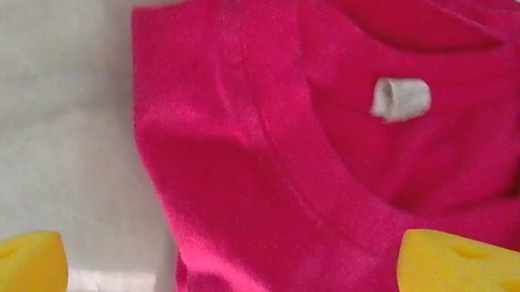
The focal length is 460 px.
In the photo, the white tag appears, relative to the fabric at (293, 185), more to the right.
For the fabric at (293, 185) versus the white tag in the camera frame, the vertical direction is down.
